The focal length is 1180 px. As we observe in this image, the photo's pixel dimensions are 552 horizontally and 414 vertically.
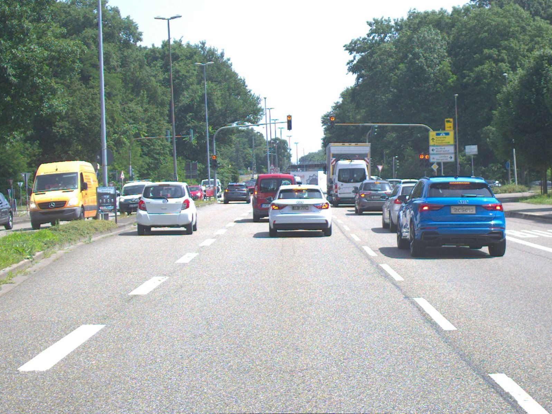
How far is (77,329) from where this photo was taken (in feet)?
39.9

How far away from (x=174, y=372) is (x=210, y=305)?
4890 millimetres

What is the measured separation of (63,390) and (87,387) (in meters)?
0.17

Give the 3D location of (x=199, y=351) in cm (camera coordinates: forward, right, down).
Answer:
(1044, -67, 126)

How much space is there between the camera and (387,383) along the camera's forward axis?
881 cm

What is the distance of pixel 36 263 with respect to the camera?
21.4 m

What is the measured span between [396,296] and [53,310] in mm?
4402

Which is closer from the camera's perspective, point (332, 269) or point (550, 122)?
point (332, 269)

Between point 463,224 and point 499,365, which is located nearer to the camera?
point 499,365

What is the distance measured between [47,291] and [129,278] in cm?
214

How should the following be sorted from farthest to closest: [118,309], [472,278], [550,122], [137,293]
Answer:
[550,122] → [472,278] → [137,293] → [118,309]

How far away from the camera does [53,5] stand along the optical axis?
6575 cm

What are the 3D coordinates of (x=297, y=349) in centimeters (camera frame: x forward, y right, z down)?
(1064, 19, 127)

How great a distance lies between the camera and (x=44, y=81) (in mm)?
63519

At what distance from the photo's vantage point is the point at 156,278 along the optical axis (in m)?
18.2

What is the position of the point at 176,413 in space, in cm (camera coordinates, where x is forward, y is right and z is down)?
(781, -66, 135)

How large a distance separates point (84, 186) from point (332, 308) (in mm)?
33421

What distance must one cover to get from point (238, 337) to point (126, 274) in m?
7.87

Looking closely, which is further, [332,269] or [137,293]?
[332,269]

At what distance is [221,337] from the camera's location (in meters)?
11.4

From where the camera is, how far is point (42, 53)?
2407 inches

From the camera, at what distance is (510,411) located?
25.3 ft

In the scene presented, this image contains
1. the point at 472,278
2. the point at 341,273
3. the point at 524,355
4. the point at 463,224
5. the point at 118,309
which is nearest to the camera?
the point at 524,355
